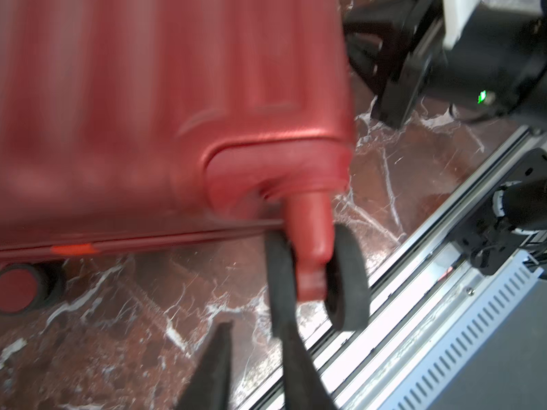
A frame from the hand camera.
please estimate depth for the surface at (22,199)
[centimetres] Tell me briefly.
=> Roughly 8.7 cm from the viewpoint.
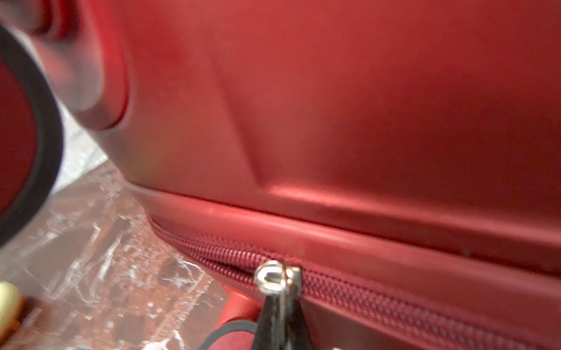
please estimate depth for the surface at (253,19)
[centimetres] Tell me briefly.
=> Roughly 4.5 cm from the viewpoint.
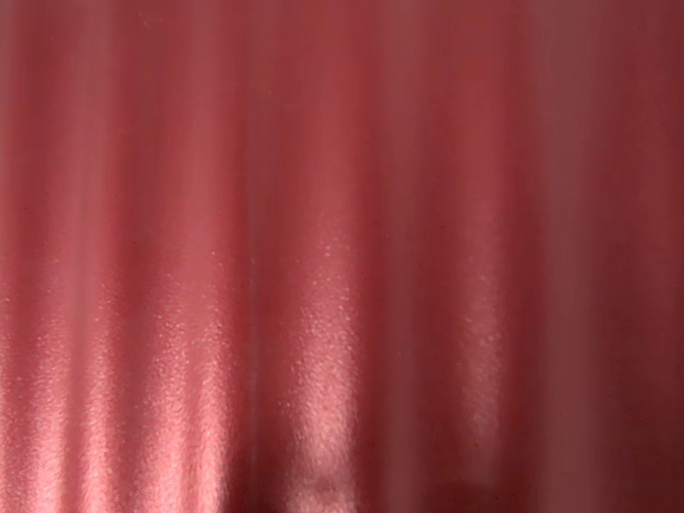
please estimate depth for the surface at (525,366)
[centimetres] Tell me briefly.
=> Roughly 10.7 cm from the viewpoint.
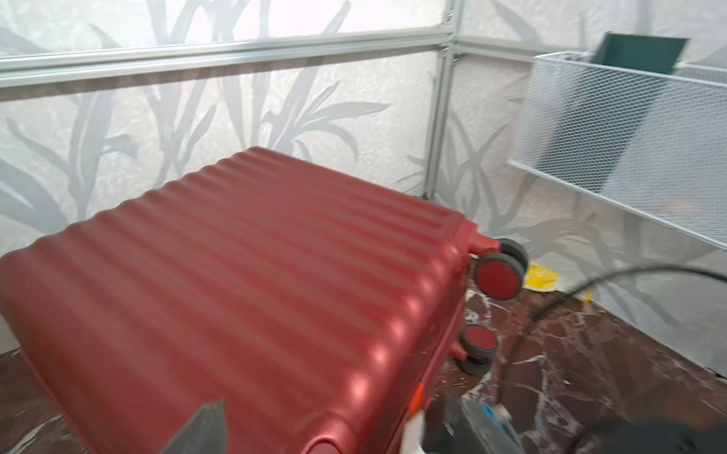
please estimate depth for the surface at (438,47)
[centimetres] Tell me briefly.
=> Roughly 83.5 cm from the viewpoint.
